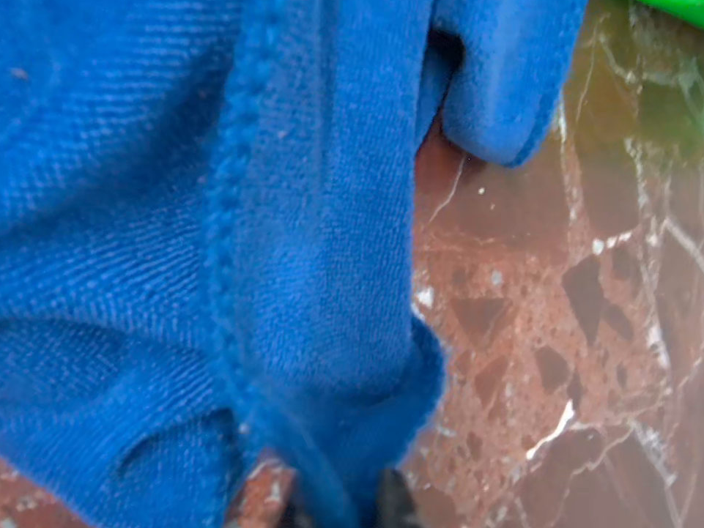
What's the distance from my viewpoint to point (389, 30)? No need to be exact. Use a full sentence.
The distance from the camera to point (389, 30) is 0.09 m.
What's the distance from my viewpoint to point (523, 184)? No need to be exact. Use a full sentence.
The distance from the camera to point (523, 184) is 0.18 m.
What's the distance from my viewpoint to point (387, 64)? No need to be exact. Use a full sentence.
The distance from the camera to point (387, 64) is 0.09 m.
